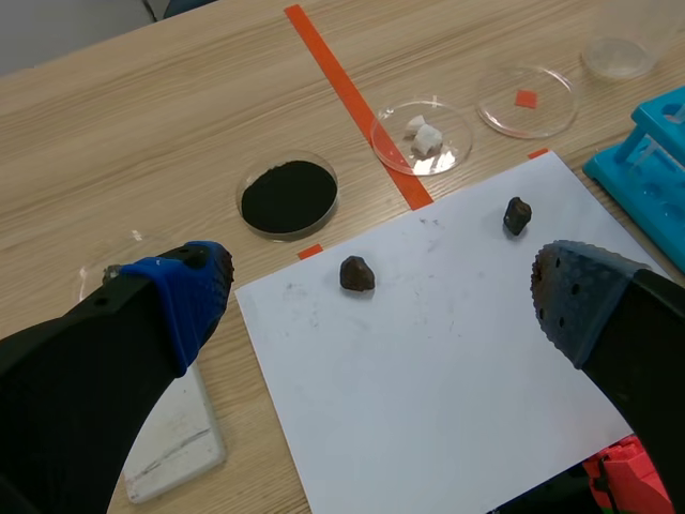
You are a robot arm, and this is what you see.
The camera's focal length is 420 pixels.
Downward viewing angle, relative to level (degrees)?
61°

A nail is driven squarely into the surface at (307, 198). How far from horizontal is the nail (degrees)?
89°

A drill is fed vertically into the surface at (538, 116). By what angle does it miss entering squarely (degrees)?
0°

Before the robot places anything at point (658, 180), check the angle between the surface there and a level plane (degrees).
8°

